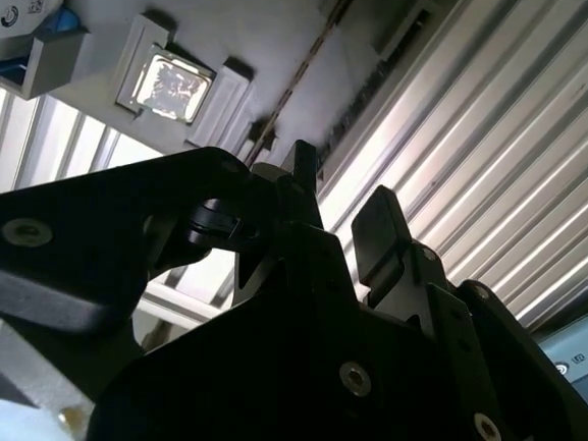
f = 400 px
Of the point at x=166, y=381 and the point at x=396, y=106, the point at x=166, y=381 is higher.
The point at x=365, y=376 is 19.3 centimetres above the table.
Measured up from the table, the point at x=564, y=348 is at 3.2 centimetres.
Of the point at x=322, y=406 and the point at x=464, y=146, the point at x=322, y=406 is higher.
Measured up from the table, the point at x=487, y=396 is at 19.2 centimetres.
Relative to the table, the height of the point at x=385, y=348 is 18.1 centimetres.
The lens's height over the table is 23.5 centimetres.
